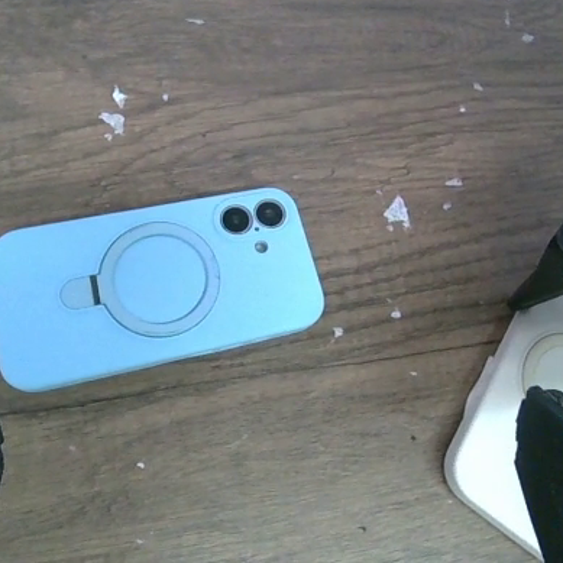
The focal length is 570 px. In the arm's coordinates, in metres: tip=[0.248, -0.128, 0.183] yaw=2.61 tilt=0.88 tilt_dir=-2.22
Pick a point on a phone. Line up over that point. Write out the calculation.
Phone: pixel (99, 295)
Spot straight below the gripper: (200, 463)
Offset right in the image ≈ -0.050 m
Offset up in the image ≈ 0.071 m
Image right, in the arm's axes = (cos(yaw), sin(yaw)) = (cos(2.61), sin(2.61)) = (-0.862, 0.507)
Image up, in the arm's axes = (-sin(yaw), cos(yaw)) = (-0.507, -0.862)
Move = offset right × image right + offset up × image up = -0.050 × (-0.862, 0.507) + 0.071 × (-0.507, -0.862) = (0.007, -0.087) m
Target = tip + move = (0.248, -0.128) + (0.007, -0.087) = (0.255, -0.215) m
Distance to move = √(0.007² + (-0.087)²) = 0.087 m
Already lined up (within 0.02 m)? 0.087 ≥ 0.02, so no
